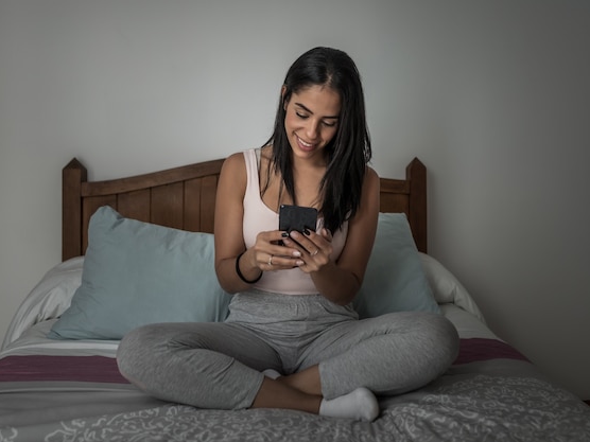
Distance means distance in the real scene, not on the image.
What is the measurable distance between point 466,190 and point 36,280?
169 cm

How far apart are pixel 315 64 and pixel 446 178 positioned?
1.30 metres

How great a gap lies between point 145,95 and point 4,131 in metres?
0.53

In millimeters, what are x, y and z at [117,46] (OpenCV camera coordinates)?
(-663, -654, 2683)

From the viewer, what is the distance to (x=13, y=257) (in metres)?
2.66

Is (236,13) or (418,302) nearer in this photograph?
(418,302)

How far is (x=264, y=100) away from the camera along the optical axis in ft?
8.95

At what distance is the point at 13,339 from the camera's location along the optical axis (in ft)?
7.38

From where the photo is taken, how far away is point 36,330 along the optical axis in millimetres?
2113

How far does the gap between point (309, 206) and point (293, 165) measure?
116mm

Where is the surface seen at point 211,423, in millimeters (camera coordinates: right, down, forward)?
(-145, 352, 1244)

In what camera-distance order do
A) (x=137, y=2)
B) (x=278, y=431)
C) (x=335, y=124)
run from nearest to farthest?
(x=278, y=431), (x=335, y=124), (x=137, y=2)

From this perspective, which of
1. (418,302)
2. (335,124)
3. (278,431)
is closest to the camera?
(278,431)

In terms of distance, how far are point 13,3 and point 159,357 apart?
185 centimetres

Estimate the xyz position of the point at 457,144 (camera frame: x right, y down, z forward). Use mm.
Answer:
(649, -304, 2838)

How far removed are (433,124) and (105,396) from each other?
1.82 m

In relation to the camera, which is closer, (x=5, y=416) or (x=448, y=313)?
(x=5, y=416)

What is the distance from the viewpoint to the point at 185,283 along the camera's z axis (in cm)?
209

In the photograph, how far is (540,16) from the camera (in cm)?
285

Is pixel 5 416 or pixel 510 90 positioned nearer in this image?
pixel 5 416

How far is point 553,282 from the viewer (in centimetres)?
291

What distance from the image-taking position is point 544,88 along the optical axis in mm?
2870

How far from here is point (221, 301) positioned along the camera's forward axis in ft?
6.87
